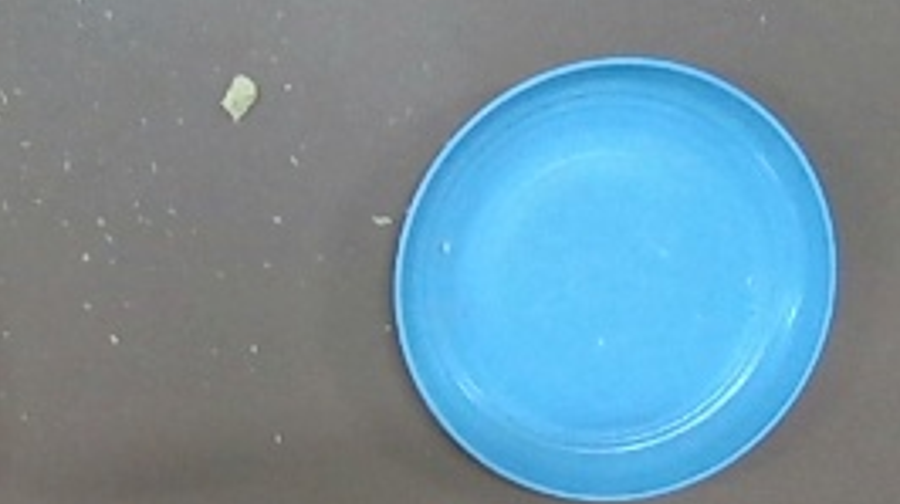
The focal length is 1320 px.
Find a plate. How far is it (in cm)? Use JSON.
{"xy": [614, 272], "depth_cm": 60.1}
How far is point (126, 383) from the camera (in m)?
0.612
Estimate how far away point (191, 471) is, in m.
0.622
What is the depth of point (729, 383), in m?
0.611
